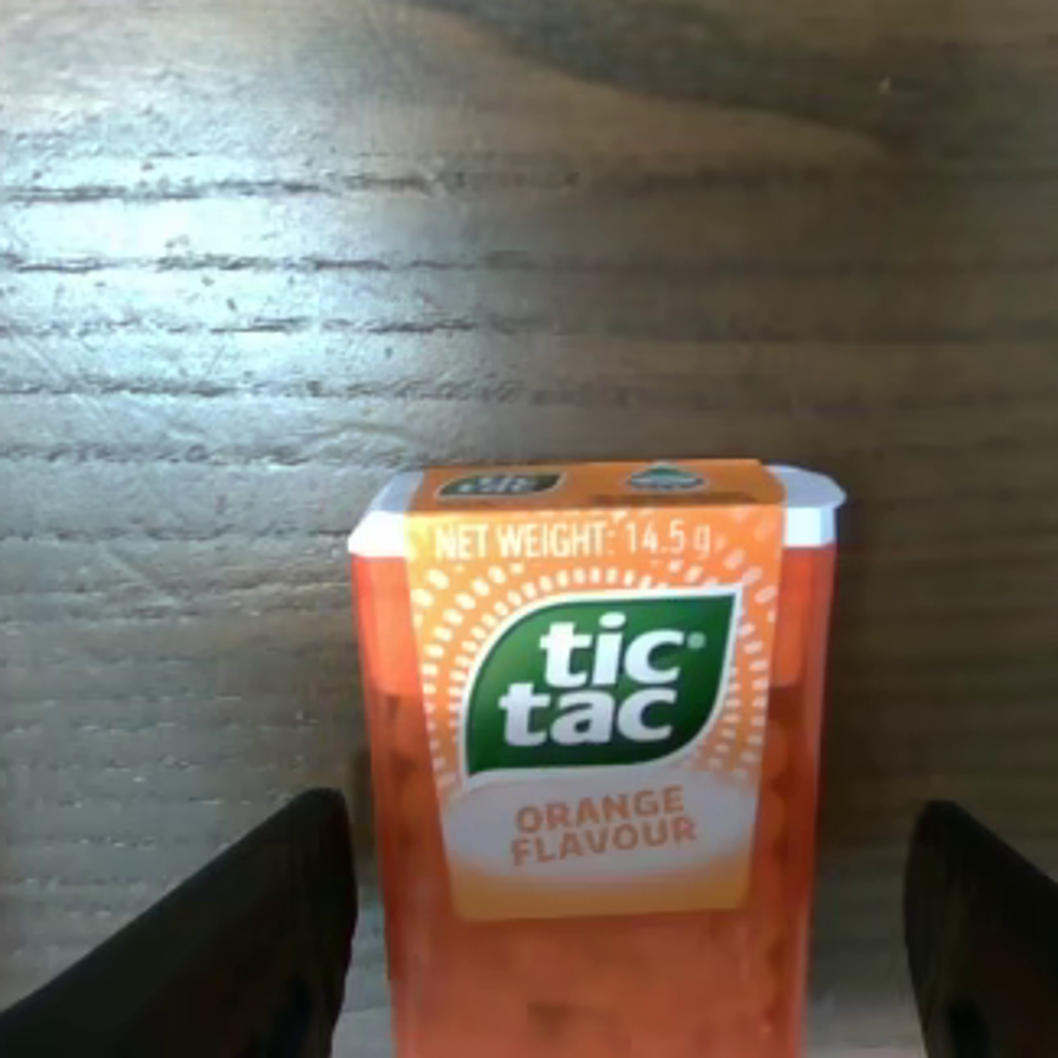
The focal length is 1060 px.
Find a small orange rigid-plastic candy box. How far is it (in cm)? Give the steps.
Pixel: (590, 597)
Edges: (372, 758), (818, 758)
Apparent size = 818 - 372 = 446 px
Actual size ~ 3.3 cm
Distance = focal length * actual size / apparent size = 1060 * 3.3 / 446 = 7.8 cm
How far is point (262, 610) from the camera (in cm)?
9.5
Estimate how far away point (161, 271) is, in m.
0.09
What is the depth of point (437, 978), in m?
0.08
